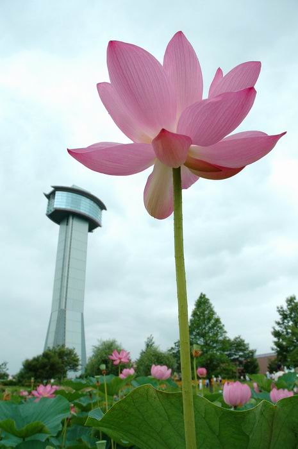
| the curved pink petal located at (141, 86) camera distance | 547 millimeters. |
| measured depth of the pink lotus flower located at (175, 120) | 568 millimeters. |
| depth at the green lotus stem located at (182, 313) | 513 millimeters. |
